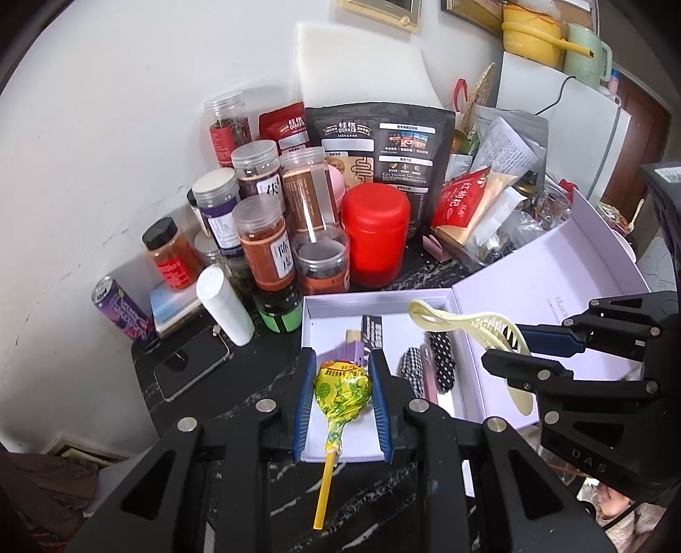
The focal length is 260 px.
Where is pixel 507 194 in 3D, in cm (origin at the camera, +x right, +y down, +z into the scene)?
(29.6, -16.5, 37.2)

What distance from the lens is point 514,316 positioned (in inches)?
10.85

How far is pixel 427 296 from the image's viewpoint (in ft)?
1.24

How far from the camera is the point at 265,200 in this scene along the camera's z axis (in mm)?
292

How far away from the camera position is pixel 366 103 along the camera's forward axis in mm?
327

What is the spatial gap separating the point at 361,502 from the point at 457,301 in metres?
0.30

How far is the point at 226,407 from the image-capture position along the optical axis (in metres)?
0.33

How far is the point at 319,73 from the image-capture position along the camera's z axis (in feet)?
1.09

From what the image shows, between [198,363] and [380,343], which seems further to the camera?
[198,363]

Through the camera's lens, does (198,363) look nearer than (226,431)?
No

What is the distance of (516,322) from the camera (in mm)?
270

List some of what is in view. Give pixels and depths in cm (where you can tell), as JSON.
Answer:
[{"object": "black marbled counter", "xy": [238, 404]}, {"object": "black smartphone", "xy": [193, 368], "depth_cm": 35.6}, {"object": "lollipop", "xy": [341, 389], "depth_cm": 10.1}, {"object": "open lilac cardboard box", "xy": [451, 406]}, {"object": "red plastic canister", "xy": [376, 234], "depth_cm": 35.0}]

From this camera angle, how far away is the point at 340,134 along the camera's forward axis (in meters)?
0.37

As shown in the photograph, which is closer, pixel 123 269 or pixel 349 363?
pixel 349 363

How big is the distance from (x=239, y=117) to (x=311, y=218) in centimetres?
18.5

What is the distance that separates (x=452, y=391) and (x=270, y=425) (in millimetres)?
329

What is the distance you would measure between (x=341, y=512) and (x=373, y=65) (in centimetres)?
72.6

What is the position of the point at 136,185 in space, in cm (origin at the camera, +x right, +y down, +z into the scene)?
(-29.6, -14.9, 27.3)
